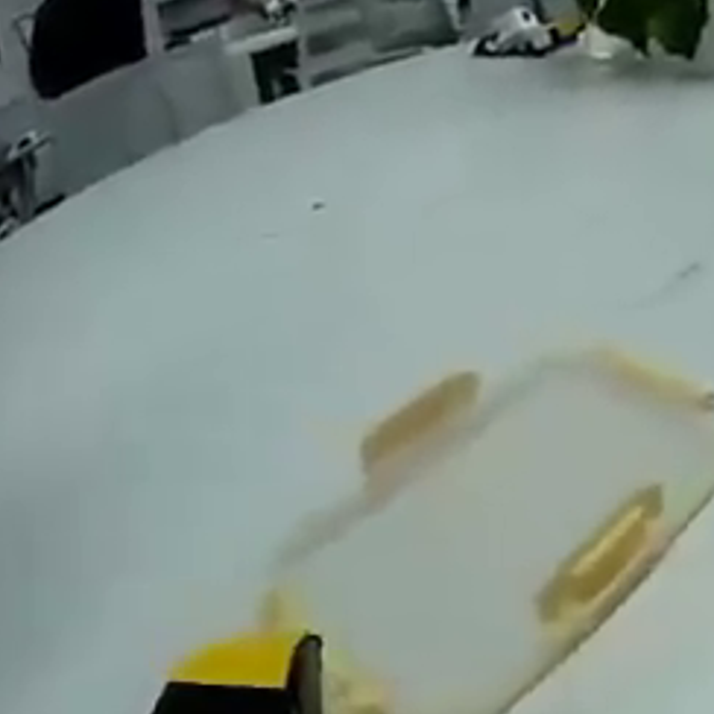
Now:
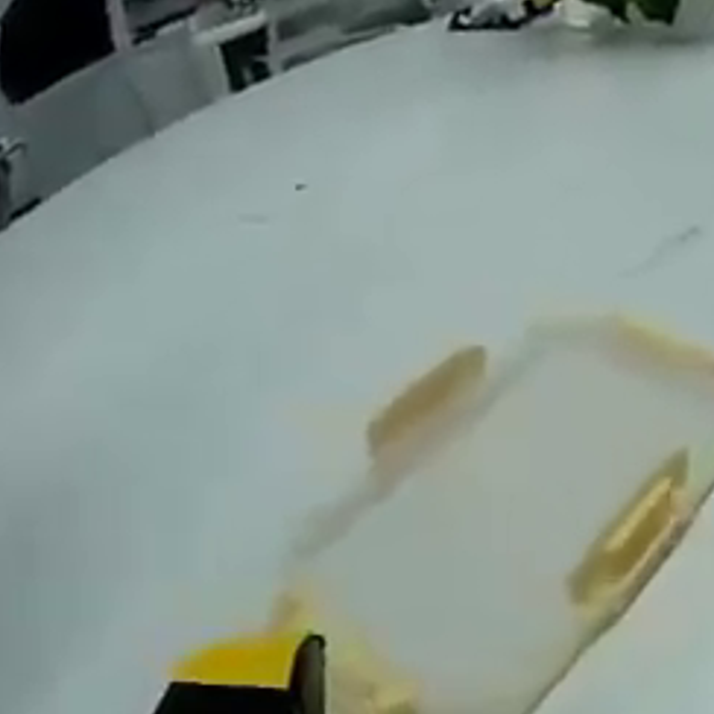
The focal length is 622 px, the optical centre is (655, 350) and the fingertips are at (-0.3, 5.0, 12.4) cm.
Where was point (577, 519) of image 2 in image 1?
[553, 541]
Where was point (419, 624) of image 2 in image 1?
[398, 631]
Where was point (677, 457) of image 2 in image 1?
[651, 490]
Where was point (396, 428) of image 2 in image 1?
[390, 445]
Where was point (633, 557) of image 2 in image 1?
[603, 581]
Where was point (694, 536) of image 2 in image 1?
[671, 563]
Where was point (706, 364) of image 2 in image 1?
[692, 399]
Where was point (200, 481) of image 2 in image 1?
[201, 483]
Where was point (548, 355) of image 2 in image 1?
[545, 382]
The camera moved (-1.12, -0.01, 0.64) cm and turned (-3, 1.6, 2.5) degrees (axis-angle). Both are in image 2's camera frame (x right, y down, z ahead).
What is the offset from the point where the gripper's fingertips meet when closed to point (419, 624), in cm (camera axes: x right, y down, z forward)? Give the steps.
Same point in image 1: (398, 631)
Lens distortion: too large to triangulate
Depth ≈ 17.9 cm
Right of the camera ≈ -7.7 cm
Down from the camera ≈ 9.0 cm
From the fingertips = (right, down, depth) − fingertips = (-7.7, 9.0, 17.9) − (-0.3, 5.0, 12.4) = (-7.4, 4.0, 5.5) cm
Between the fingers? no
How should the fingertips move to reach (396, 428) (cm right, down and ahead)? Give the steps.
Same point in image 1: (390, 445)
Lens distortion: too large to triangulate
Depth ≈ 21.4 cm
Right of the camera ≈ -9.5 cm
Down from the camera ≈ 2.9 cm
From the fingertips = (right, down, depth) − fingertips = (-9.5, 2.9, 21.4) − (-0.3, 5.0, 12.4) = (-9.2, -2.1, 9.0) cm
Between the fingers? no
